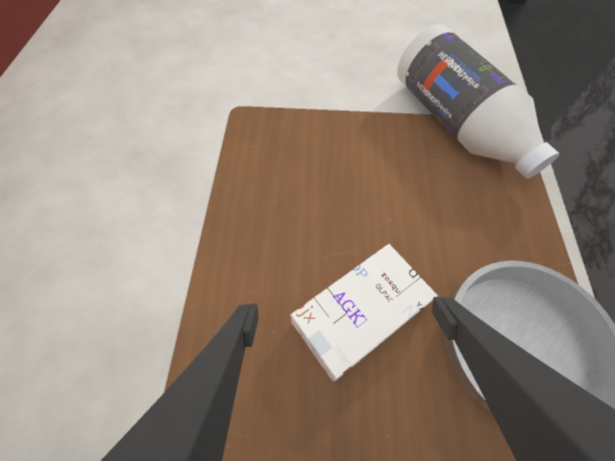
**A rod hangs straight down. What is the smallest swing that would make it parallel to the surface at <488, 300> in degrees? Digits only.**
90

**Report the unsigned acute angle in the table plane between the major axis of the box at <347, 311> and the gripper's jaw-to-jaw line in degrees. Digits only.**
35

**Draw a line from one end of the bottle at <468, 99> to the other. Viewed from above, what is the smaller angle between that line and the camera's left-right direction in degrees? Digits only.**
62

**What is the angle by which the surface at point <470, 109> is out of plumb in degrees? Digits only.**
31

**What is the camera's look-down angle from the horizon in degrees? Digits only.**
62

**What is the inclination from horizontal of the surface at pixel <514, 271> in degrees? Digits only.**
81

